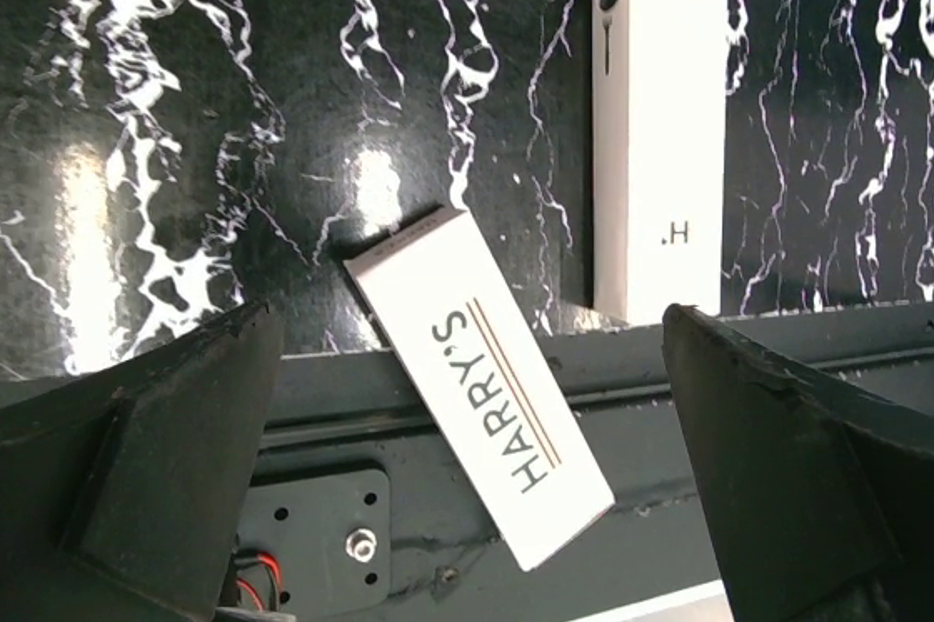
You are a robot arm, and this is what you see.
Are my finger tips less than 70 mm off from the box seen at <432, 284>? Yes or no? Answer: no
